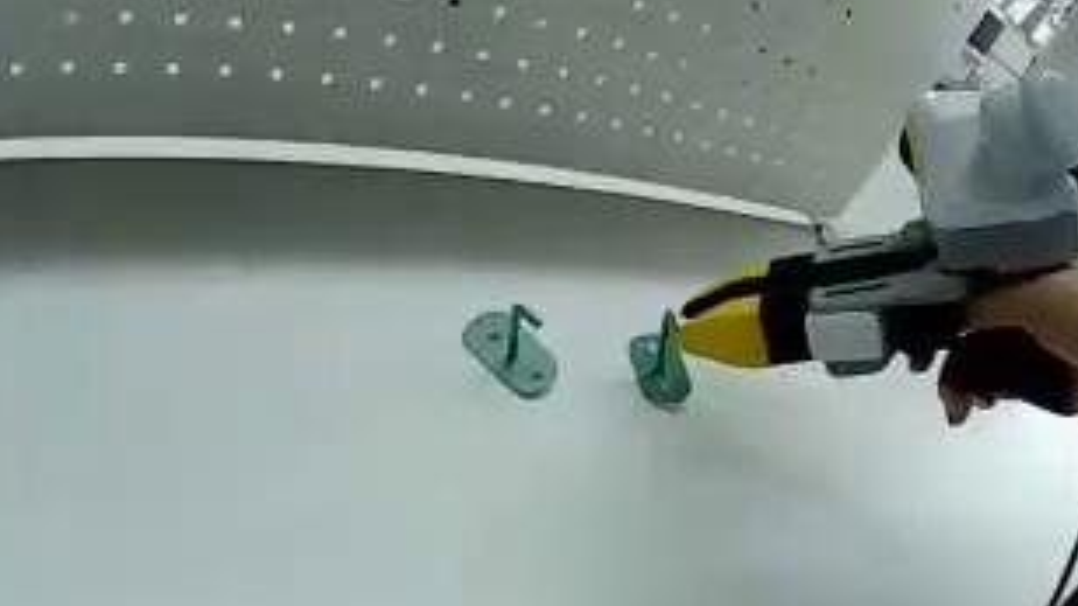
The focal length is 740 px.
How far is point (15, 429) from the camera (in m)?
0.212
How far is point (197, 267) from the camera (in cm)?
29.1
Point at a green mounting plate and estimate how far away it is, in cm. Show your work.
Pixel: (498, 338)
Edges: (484, 315), (553, 384)
Apparent size = √((553 - 484)² + (384 - 315)²) = 98 px
Real size ≈ 4.3 cm
Distance from the camera = focal length · real size / apparent size = 740 · 4.3 / 98 = 32.5 cm
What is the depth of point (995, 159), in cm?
21.6
